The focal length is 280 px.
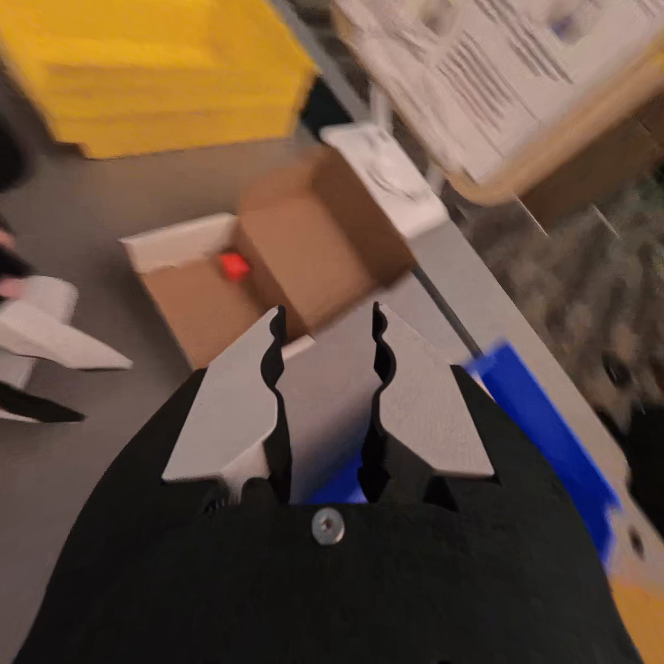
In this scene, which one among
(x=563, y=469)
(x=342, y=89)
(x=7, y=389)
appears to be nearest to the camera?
(x=7, y=389)

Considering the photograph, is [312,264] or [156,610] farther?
[312,264]

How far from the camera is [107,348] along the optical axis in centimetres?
17.6

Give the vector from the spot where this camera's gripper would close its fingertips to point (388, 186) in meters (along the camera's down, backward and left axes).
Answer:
(-0.240, -0.333, -0.100)

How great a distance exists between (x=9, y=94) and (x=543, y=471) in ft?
1.760

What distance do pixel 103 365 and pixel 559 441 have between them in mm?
446

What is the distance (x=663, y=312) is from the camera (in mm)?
2671

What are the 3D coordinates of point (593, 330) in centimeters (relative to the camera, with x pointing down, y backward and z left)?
(-0.9, -203.4, -191.0)

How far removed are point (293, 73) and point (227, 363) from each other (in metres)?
0.415

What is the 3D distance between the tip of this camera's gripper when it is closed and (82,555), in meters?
0.124

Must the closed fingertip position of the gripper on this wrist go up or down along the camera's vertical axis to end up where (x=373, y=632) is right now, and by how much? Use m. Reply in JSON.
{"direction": "down", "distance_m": 0.055}

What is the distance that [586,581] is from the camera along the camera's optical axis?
0.047 metres

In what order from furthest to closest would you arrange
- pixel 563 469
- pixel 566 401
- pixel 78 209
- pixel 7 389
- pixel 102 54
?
pixel 566 401, pixel 102 54, pixel 563 469, pixel 78 209, pixel 7 389

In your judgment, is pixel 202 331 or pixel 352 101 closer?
pixel 202 331

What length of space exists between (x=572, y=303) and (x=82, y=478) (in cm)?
272.2

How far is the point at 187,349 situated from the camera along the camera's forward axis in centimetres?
28.0

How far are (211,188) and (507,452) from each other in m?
0.409

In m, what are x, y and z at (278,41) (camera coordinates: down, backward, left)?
(-0.388, -0.372, 0.071)

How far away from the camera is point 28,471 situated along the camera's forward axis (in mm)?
210

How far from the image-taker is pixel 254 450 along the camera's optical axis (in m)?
0.067

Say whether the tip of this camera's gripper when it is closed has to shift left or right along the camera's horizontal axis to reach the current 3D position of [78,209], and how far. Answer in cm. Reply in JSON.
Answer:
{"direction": "left", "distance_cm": 25.8}

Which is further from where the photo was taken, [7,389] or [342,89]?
[342,89]

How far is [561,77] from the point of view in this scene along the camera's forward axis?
273 mm

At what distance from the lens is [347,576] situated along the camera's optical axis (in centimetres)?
4.4

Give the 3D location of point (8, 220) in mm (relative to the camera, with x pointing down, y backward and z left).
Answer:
(-104, -259, 300)

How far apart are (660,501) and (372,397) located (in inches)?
30.32

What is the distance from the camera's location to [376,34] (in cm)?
34.0
